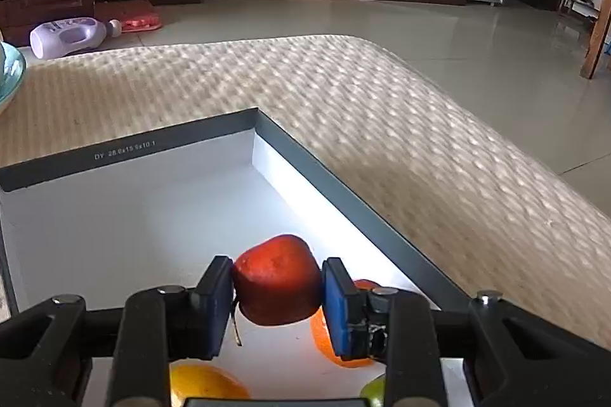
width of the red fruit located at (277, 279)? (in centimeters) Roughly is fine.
3
